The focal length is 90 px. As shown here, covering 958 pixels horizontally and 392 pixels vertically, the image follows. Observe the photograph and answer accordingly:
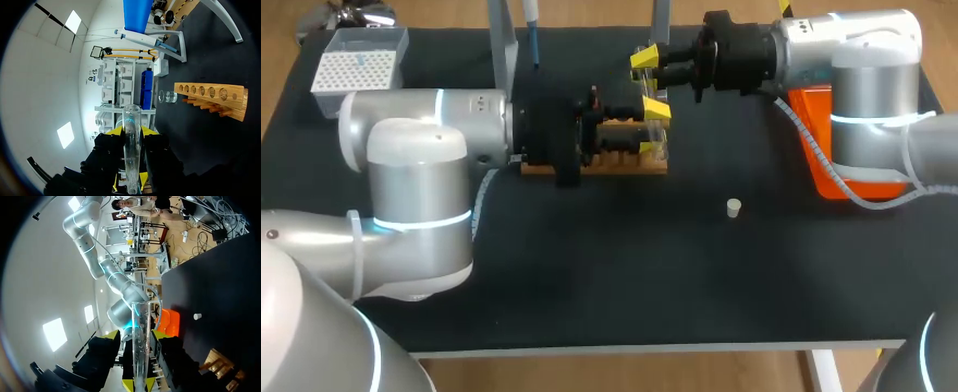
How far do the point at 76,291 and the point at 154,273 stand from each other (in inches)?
113.33

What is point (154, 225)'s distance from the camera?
177.4 centimetres

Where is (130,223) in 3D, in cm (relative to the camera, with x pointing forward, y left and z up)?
(314.3, 18.6, 370.8)

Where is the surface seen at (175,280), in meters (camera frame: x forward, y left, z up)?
(0.428, -0.221, 0.097)

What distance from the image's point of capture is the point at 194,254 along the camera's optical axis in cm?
98.0

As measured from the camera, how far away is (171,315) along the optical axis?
380 millimetres

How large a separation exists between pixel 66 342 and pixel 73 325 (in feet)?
1.91

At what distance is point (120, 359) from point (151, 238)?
3.99 metres

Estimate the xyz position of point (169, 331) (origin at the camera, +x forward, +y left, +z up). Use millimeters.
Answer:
(377, -171, -161)

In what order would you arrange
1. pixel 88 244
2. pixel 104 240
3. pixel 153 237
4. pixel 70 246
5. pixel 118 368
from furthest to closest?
1. pixel 104 240
2. pixel 118 368
3. pixel 153 237
4. pixel 70 246
5. pixel 88 244

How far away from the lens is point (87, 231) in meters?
0.29

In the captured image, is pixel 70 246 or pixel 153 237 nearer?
pixel 70 246

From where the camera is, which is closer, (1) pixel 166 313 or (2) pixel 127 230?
(1) pixel 166 313

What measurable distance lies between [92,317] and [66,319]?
1.46 meters

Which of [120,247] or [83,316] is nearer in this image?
[83,316]

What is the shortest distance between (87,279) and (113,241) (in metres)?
3.71

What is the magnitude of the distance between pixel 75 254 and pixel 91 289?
1.62m

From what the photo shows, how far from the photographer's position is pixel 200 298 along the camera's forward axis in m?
0.24

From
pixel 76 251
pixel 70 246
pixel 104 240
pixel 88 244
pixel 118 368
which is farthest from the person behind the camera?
pixel 104 240

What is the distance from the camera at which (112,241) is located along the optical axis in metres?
4.91

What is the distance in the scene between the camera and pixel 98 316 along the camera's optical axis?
3.63m

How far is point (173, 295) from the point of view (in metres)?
0.47

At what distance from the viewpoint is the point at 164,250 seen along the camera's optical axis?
1.87 m
